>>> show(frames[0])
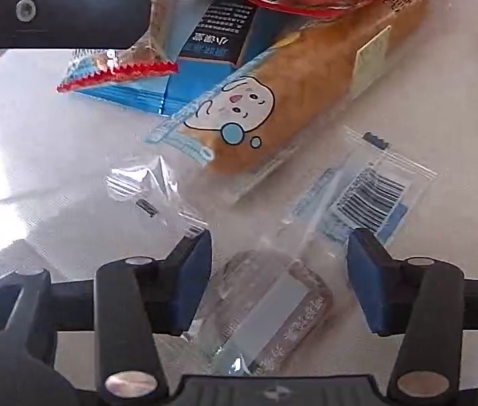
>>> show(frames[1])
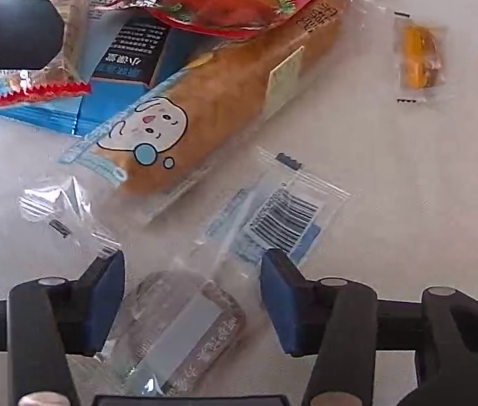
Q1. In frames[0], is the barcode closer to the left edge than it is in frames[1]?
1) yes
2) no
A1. 2

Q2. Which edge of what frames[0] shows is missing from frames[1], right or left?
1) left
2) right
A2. 1

